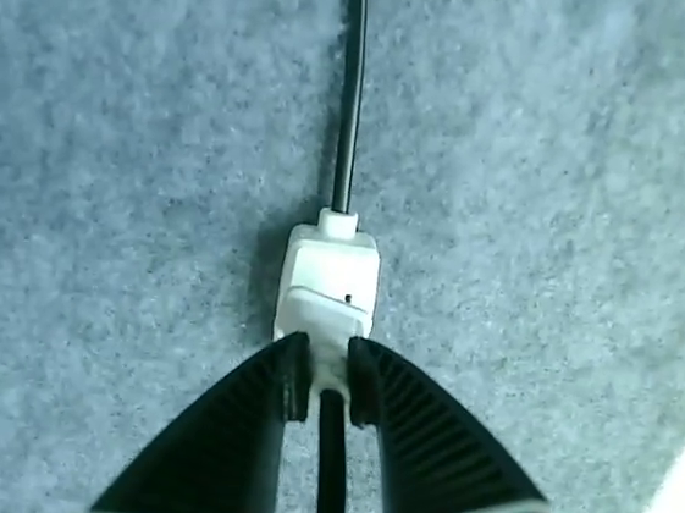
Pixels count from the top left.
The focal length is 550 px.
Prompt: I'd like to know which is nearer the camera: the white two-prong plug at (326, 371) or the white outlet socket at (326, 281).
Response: The white two-prong plug.

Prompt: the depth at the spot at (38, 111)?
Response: 15.8cm.

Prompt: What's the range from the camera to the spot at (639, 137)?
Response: 17.6cm.

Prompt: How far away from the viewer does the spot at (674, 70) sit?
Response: 16.9cm.

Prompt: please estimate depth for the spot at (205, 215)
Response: 17.4cm.

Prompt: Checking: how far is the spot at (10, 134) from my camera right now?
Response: 16.0cm.

